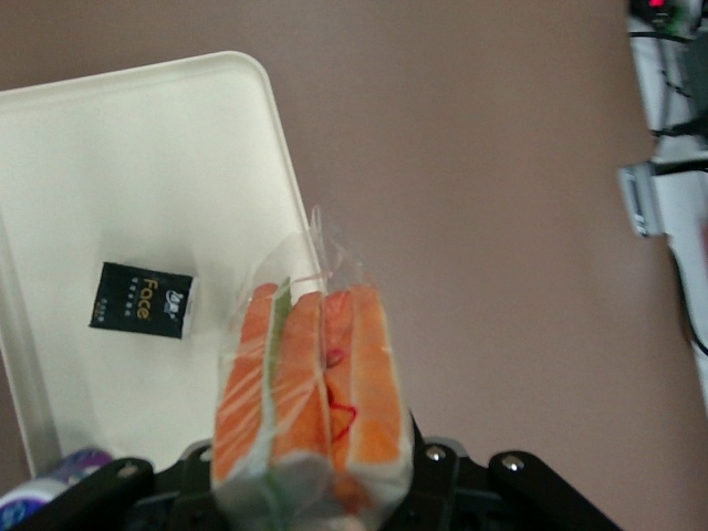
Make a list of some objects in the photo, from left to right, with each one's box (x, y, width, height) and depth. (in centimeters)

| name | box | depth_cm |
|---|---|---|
| white plastic tray | [0, 52, 306, 419] | 38.2 |
| white purple bottle | [0, 448, 113, 83] | 27.3 |
| black tissue packet | [90, 262, 106, 77] | 33.9 |

